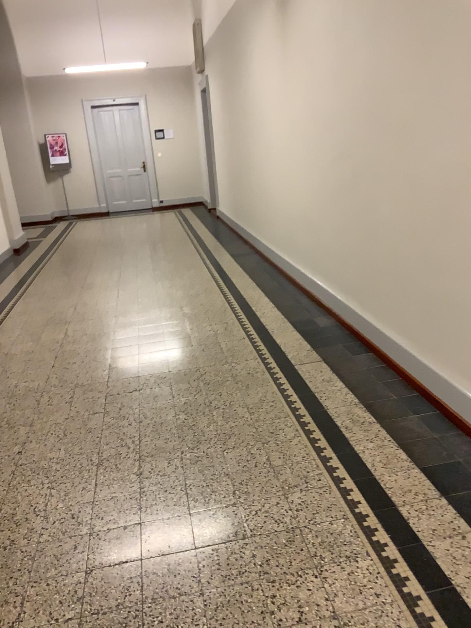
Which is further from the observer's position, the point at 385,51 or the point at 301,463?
the point at 385,51

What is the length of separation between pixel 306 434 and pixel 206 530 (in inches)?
30.8

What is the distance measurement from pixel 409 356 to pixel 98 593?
2073 millimetres

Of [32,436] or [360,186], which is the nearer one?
[32,436]

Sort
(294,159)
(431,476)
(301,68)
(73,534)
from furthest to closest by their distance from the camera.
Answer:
(294,159), (301,68), (431,476), (73,534)

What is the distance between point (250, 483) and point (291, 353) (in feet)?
4.63

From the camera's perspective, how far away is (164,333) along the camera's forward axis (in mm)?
4141

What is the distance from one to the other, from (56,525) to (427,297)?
2094 millimetres

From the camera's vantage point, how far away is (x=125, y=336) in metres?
4.16

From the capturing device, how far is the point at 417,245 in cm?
281

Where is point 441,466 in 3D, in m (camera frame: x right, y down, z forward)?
(0.90, 0.69, 2.28)

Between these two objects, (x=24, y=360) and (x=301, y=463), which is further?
(x=24, y=360)

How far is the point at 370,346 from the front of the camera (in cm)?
356

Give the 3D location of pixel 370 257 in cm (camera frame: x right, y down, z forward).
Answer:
(89, -33, 344)

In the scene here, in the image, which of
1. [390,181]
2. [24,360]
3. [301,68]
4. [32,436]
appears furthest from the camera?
[301,68]

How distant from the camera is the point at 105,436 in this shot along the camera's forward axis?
9.02ft

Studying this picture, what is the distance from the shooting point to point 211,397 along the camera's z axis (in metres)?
3.10

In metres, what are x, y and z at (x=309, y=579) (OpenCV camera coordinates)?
(0.25, 0.92, 1.77)

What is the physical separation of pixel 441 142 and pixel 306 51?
85.0 inches

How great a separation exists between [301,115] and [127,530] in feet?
11.7

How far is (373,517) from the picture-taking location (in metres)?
2.02

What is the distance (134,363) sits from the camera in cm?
364

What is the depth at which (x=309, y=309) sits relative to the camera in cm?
441
